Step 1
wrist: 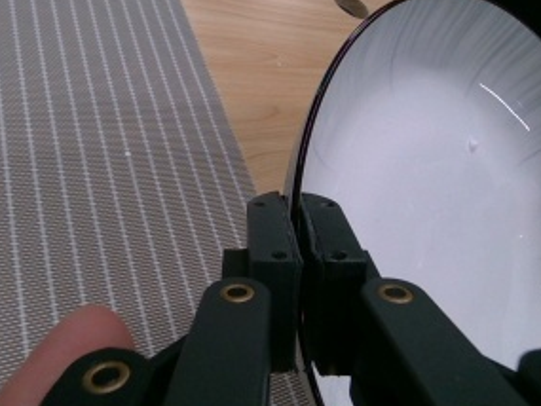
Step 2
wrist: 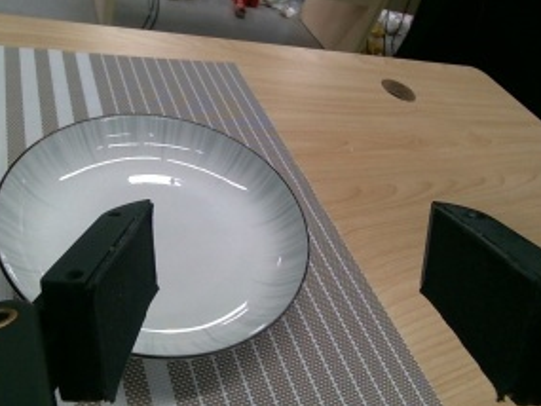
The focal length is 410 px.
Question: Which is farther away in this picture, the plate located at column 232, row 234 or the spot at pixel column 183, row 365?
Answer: plate located at column 232, row 234

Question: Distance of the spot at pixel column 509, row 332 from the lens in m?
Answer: 0.08

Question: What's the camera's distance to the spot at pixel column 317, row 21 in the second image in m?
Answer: 2.24

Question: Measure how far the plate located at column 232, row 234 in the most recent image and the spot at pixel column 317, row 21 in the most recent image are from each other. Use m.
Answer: 2.21

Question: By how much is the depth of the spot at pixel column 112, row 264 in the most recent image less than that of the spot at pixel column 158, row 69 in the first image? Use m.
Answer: 0.22

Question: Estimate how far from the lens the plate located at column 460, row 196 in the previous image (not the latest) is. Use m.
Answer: 0.18

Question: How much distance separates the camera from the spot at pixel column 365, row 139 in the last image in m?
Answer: 0.43

